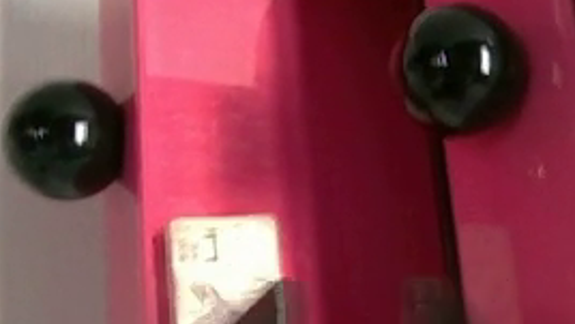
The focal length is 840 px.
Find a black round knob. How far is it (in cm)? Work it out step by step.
Position in the image: (65, 131)
Edge pixels: (5, 140), (123, 140)
Size in pixels = 123 - 5 = 118 px
Real size ≈ 2.6 cm
Depth = focal length * real size / size in pixels = 840 * 2.6 / 118 = 18.5 cm
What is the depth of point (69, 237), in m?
0.285
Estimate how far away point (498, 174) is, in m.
0.196
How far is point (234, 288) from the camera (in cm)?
21.5
